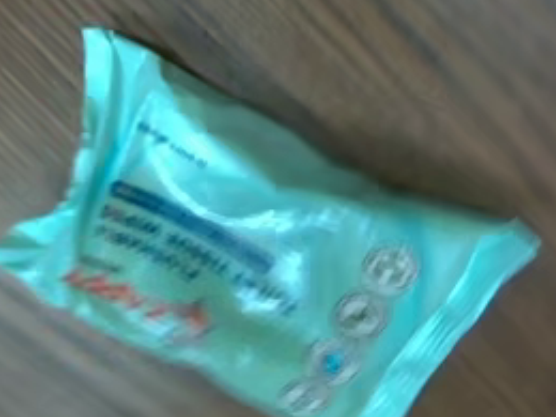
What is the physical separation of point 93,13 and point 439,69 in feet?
0.32

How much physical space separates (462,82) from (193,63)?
0.07 m

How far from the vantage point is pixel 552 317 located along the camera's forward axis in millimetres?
212

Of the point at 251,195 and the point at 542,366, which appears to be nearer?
the point at 251,195

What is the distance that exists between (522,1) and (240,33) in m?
0.07

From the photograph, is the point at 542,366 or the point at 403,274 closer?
the point at 403,274

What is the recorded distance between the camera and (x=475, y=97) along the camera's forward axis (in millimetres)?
197

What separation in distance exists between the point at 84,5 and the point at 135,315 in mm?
92

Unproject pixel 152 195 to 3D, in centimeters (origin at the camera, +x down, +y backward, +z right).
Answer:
(-0.3, -18.5, -3.4)

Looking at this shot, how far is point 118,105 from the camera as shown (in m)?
0.18

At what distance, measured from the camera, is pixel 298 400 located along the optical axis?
201mm

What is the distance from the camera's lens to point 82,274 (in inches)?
7.45

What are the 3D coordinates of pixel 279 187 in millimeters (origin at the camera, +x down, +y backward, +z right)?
(-5, -179, 0)

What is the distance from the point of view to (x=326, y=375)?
19.9cm

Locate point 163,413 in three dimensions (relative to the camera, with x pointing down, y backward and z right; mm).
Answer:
(69, -231, -39)

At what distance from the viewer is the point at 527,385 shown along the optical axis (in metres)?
0.22

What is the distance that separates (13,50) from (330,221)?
10.8cm

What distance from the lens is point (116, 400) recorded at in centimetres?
23.1

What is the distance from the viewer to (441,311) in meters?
0.19

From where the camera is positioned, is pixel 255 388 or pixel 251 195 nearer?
pixel 251 195
